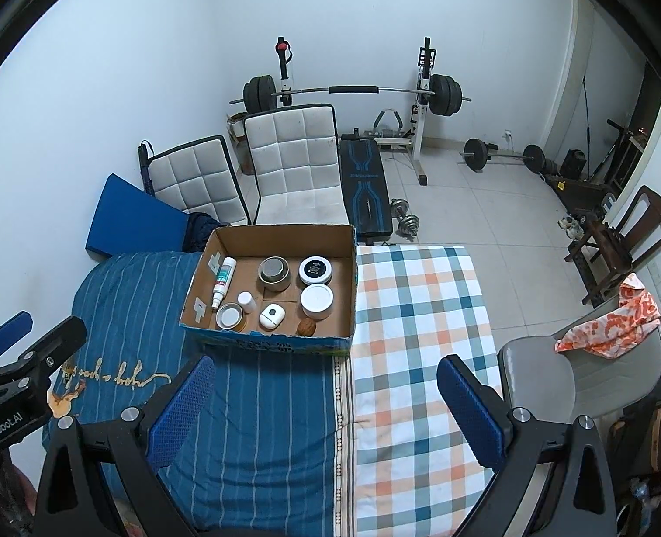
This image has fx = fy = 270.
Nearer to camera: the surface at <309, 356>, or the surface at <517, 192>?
The surface at <309, 356>
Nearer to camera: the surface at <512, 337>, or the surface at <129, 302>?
The surface at <129, 302>
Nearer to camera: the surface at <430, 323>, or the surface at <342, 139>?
The surface at <430, 323>
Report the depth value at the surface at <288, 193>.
Approximately 1.27 meters
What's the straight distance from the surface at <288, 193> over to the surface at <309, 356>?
Approximately 0.94 meters
